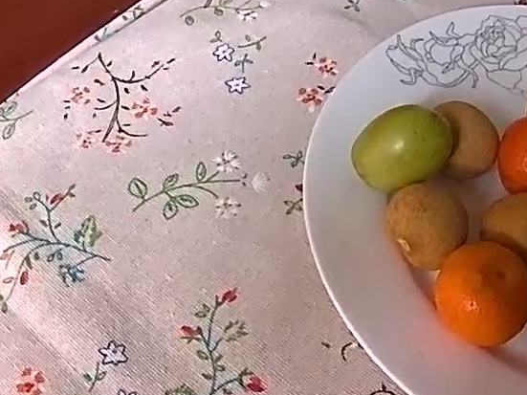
**Question:** Moving sideways, through which edge could the green fruit located at (407, 144) leave the frame after the shorter trip: left or right?
**Answer:** right

**Question:** If the camera panned right, would the green fruit located at (407, 144)'s distance from the centre of the view grow?
**Answer:** no

